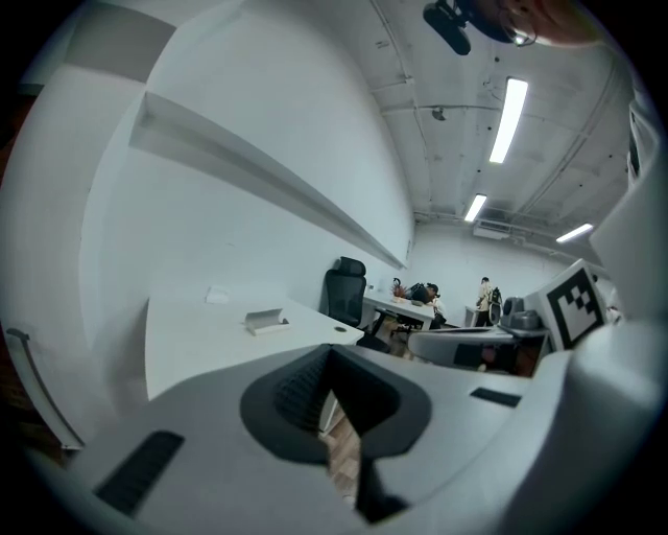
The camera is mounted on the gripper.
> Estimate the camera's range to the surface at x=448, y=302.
390 cm
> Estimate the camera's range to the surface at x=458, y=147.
172 cm
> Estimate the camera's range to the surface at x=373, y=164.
145 cm
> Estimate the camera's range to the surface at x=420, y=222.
455 cm
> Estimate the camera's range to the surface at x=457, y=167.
213 cm
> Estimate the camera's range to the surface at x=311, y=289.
128 cm
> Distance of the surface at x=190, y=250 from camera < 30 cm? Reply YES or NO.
NO
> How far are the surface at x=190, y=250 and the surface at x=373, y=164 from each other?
170 cm
